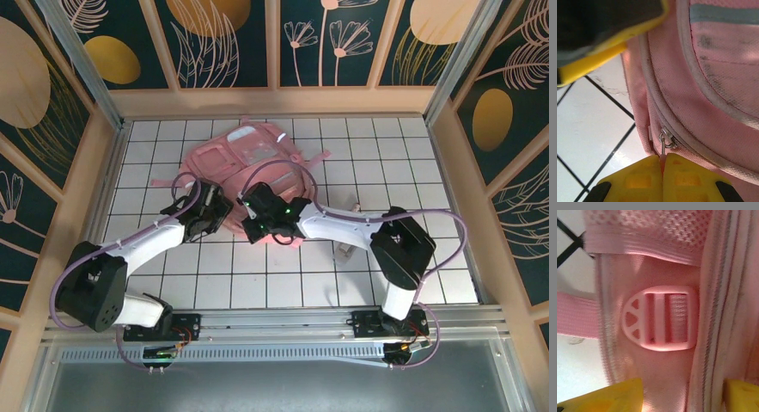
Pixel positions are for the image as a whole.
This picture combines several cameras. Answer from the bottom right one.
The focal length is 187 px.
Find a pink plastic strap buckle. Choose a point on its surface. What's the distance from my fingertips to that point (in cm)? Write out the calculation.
Where the fingertips would meet: pixel (683, 388), depth ≈ 9.4 cm
Pink plastic strap buckle: pixel (660, 324), depth ≈ 8.5 cm
Ahead = object depth - fingertip depth = 8.5 - 9.4 = -0.9 cm
Right of the fingertips ≈ -1.1 cm
Down from the fingertips ≈ -3.2 cm
Distance = √(ahead² + right² + down²) = √((-0.9)² + (-1.1)² + (-3.2)²) = 3.5 cm
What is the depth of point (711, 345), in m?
0.081
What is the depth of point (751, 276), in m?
0.086
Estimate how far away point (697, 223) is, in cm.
8.4
